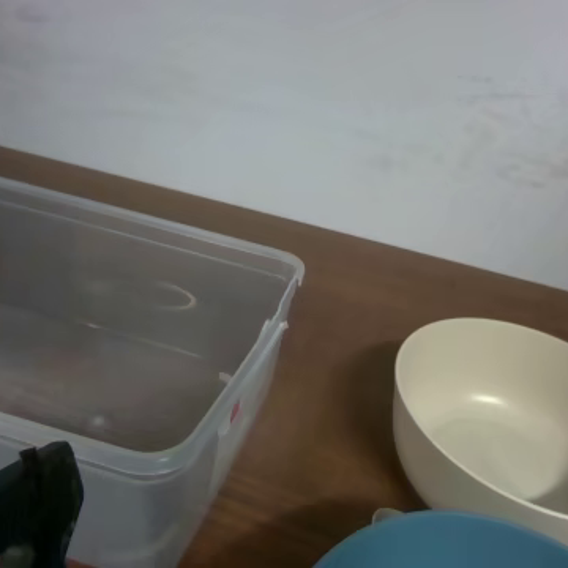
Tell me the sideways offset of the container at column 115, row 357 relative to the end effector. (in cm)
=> Looks like 15.4 cm to the left.
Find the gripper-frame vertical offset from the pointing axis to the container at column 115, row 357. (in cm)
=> It's 13.1 cm down.
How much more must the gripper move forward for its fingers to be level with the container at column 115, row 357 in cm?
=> 23.9 cm ahead.
